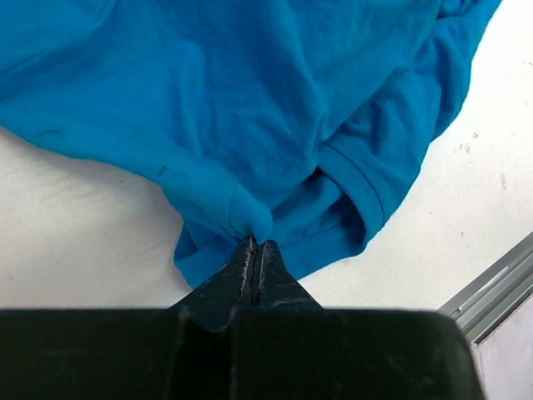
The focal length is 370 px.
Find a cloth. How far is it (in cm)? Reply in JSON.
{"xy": [284, 101], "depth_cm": 17.9}
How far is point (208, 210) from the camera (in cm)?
16.2
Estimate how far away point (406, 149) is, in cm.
22.1
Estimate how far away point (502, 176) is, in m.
0.32
